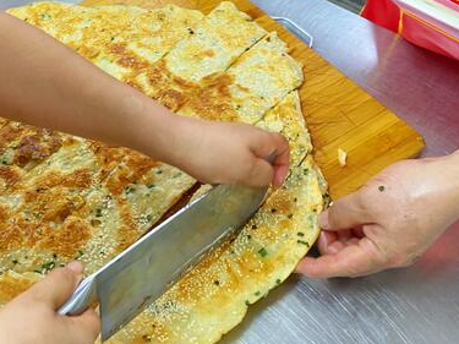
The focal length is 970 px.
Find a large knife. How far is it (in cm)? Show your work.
Position in the image: (163, 255)
Opposite edges: (60, 314), (271, 157)
Size in pixels = √((271 - 60)² + (314 - 157)²) = 263 px
Actual size ≈ 23.0 cm
Depth = focal length × actual size / size in pixels = 970 × 23.0 / 263 = 84.8 cm
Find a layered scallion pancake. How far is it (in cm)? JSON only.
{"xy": [89, 186], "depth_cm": 97.2}
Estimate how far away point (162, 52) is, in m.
1.075
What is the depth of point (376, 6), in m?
1.136
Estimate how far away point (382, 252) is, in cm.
84.7
